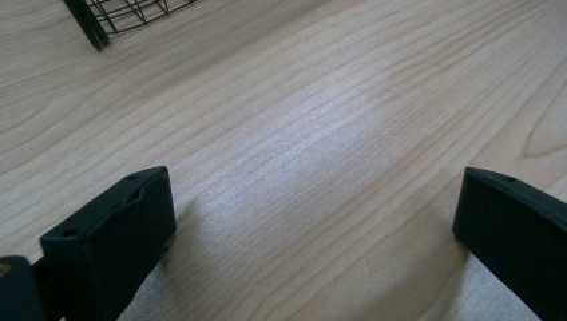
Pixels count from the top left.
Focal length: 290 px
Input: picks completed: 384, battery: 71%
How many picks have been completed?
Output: 384 picks
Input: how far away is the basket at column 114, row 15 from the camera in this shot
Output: That's 14.3cm.
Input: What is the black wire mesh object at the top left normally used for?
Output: It looks like a wire basket or tray, which is normally used for holding things.
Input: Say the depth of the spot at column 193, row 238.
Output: It's 9.6cm away.
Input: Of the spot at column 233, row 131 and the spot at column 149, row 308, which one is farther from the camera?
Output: The farther one is the spot at column 233, row 131.
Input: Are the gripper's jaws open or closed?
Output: The gripper is open, with a wide gap between its jaws.
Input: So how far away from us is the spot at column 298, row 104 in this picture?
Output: About 11.9cm from the camera.
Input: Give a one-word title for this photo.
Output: Gripper
